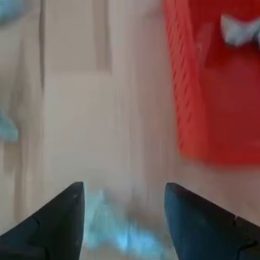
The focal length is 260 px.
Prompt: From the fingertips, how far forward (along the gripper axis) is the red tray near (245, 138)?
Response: ~54 millimetres.

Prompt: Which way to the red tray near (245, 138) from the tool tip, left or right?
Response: Right.

